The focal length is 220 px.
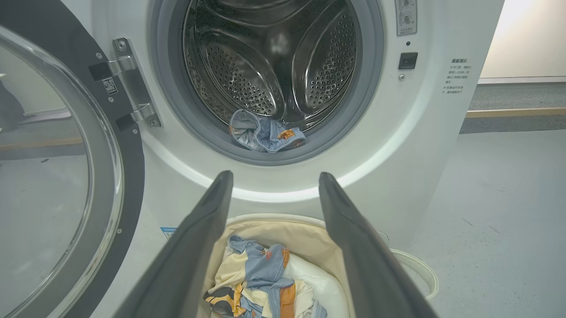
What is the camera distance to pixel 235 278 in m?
0.37

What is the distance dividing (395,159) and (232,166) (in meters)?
0.30

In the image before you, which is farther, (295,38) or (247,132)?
(295,38)

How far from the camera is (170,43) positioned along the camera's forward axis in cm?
31.2

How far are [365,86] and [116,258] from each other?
446 millimetres

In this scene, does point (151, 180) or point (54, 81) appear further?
point (151, 180)

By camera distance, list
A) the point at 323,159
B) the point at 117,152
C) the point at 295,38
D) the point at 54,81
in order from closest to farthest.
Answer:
the point at 54,81 → the point at 117,152 → the point at 323,159 → the point at 295,38

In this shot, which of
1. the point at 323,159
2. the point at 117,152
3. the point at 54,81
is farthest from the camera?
the point at 323,159

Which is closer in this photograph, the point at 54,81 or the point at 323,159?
the point at 54,81

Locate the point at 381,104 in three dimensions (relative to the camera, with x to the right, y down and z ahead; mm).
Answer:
(159, -79, 337)

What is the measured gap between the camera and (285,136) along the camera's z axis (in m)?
0.40

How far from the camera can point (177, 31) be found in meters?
0.32

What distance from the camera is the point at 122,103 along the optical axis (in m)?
0.31

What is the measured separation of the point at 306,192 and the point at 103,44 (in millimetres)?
411

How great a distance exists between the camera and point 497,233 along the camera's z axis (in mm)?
592

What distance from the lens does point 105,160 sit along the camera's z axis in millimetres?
282

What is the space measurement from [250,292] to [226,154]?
0.25 m

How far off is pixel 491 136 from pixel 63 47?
1.50 metres

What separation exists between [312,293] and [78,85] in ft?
1.58

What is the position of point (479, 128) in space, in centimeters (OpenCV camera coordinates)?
(99.1, -13.5, 103.6)

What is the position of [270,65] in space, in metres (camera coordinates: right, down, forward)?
(-0.030, -0.275, 0.659)

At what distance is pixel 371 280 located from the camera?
6.2 centimetres

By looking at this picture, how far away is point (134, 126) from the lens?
0.33m
